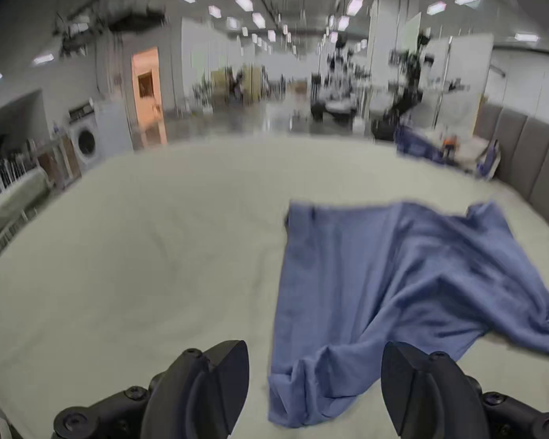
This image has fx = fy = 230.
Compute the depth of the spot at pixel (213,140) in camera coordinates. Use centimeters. 99.8 centimeters
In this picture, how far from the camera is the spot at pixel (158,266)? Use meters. 0.332 meters
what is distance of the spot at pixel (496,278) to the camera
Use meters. 0.246 meters
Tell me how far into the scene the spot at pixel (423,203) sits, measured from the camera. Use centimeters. 46.0 centimeters
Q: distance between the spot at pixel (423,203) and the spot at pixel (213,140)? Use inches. 35.3 inches
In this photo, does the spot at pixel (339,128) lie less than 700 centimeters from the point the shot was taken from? yep
